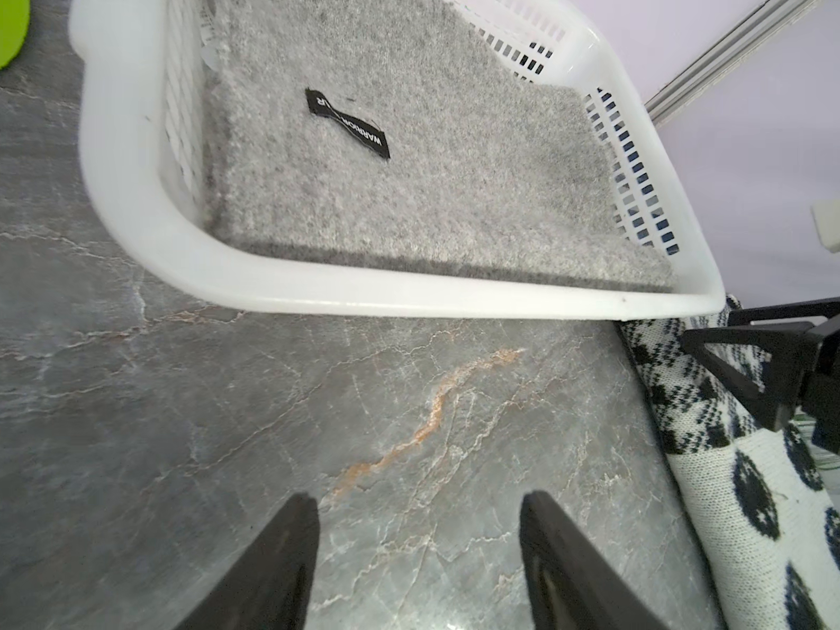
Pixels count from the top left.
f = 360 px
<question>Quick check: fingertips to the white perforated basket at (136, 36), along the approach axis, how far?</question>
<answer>about 0.049 m</answer>
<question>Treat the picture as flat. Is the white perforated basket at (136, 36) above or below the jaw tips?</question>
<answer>above</answer>
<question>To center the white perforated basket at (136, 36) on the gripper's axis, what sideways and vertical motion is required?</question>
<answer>left by 0.071 m; up by 0.105 m</answer>
